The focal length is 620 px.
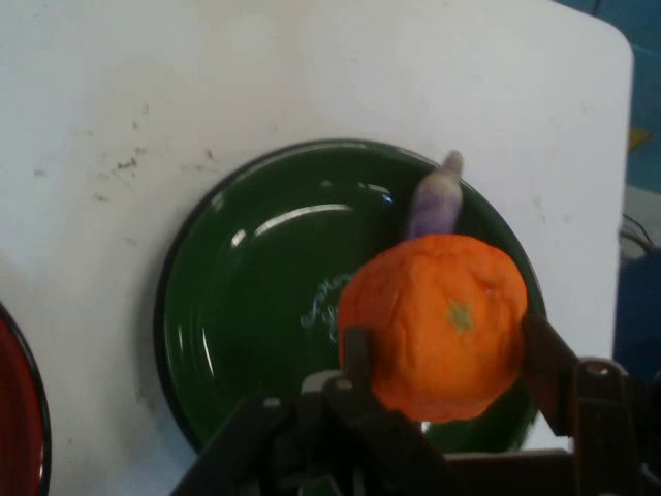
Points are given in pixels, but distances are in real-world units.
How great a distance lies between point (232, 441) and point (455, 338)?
2.96 inches

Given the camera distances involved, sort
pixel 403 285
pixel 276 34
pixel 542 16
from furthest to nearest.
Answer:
1. pixel 542 16
2. pixel 276 34
3. pixel 403 285

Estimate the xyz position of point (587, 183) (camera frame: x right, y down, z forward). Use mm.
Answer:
(186, -46, 457)

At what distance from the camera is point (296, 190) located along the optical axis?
0.39 m

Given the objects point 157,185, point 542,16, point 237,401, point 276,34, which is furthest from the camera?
point 542,16

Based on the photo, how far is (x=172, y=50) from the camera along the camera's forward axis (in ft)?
1.35

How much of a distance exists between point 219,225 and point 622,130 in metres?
0.32

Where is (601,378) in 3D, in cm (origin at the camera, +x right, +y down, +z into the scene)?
(5.7, 2.8, 13.3)

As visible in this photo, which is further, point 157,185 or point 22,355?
point 157,185

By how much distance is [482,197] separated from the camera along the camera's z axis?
399 mm

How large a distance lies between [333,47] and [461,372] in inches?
12.90

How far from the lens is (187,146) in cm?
39.1

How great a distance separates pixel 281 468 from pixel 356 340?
0.05 m

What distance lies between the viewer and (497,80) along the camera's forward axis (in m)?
0.47

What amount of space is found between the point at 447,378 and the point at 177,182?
25.8cm

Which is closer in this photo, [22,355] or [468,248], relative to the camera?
[468,248]

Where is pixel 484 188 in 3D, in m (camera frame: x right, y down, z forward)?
(0.107, -0.041, 0.435)

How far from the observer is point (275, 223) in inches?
15.05

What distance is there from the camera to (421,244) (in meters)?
0.19

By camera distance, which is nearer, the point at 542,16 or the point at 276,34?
the point at 276,34

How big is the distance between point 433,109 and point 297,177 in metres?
0.13

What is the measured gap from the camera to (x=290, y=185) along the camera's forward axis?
38.1 cm

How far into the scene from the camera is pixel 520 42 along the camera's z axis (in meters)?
0.49
